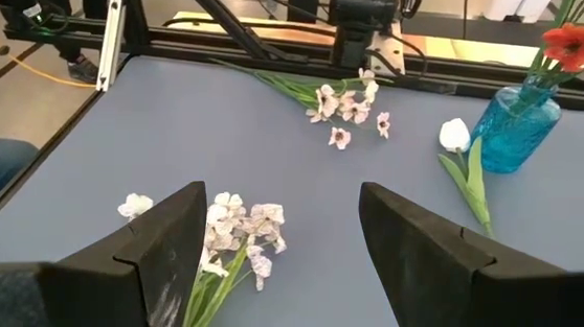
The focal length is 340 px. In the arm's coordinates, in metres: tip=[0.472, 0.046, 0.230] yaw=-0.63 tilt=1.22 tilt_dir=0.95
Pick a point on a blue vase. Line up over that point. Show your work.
Blue vase: pixel (519, 118)
Where the gripper would land: below the image
Gap right in the image ≈ 0.269 m
Gap up in the image ≈ 0.215 m
Image right, in the arm's axes = (cos(yaw), sin(yaw)) = (cos(-0.63), sin(-0.63)) = (0.808, -0.589)
Image up, in the arm's axes = (-sin(yaw), cos(yaw)) = (0.589, 0.808)
Move = gap right * image right + gap up * image up = 0.269 * (0.808, -0.589) + 0.215 * (0.589, 0.808) = (0.344, 0.015) m
Target = tip + move = (0.472, 0.046) + (0.344, 0.015) = (0.816, 0.061) m
Distance to move = sqrt(0.344^2 + 0.015^2) = 0.344 m
Lined up already (within 0.02 m)? 0.344 >= 0.02, so no
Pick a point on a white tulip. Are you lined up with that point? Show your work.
White tulip: pixel (454, 134)
Where the gripper would land: below the image
Gap right in the image ≈ 0.232 m
Gap up in the image ≈ 0.246 m
Image right, in the arm's axes = (cos(yaw), sin(yaw)) = (cos(-0.63), sin(-0.63)) = (0.808, -0.589)
Image up, in the arm's axes = (-sin(yaw), cos(yaw)) = (0.589, 0.808)
Move = gap right * image right + gap up * image up = 0.232 * (0.808, -0.589) + 0.246 * (0.589, 0.808) = (0.332, 0.062) m
Target = tip + move = (0.472, 0.046) + (0.332, 0.062) = (0.804, 0.108) m
Distance to move = sqrt(0.332^2 + 0.062^2) = 0.338 m
Lined up (within 0.02 m)? 0.338 >= 0.02, so no
